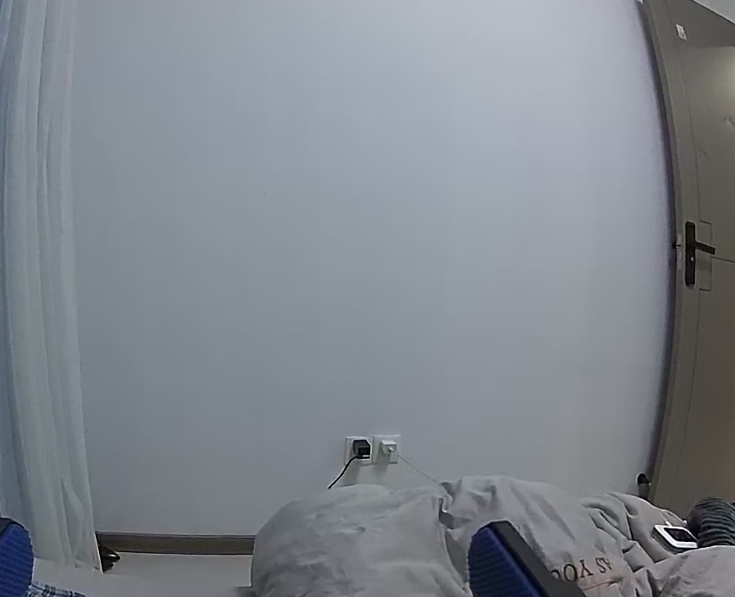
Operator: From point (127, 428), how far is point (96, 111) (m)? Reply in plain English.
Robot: That's roughly 0.96 m.
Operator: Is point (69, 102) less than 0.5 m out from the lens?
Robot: no
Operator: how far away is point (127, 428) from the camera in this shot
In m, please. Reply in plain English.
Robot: Point (127, 428) sits about 1.38 m away.
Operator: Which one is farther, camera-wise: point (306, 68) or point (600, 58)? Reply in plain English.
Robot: That would be point (600, 58).
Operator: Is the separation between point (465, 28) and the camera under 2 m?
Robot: yes
